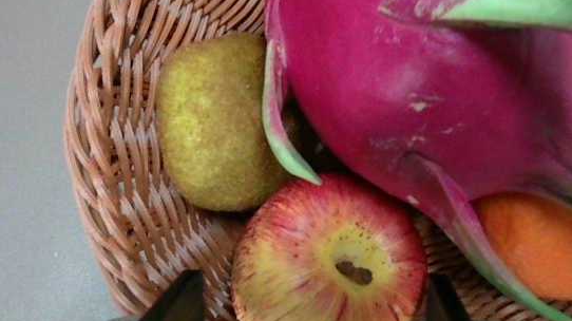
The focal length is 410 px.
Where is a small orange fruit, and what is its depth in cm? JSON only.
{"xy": [549, 241], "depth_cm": 14.3}
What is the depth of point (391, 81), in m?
0.11
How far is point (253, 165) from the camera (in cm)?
14.7
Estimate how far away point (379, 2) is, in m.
0.10
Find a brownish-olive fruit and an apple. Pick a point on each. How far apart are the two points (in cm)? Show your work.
Brownish-olive fruit: at (217, 120), depth ≈ 13.9 cm
Apple: at (312, 310), depth ≈ 12.7 cm
Difference across the image ≈ 6.8 cm
Depth difference = 13.9 - 12.7 = 1.2 cm
Distance = sqrt(difference across the image^2 + depth difference^2) = sqrt(6.8^2 + 1.2^2) = 6.9 cm
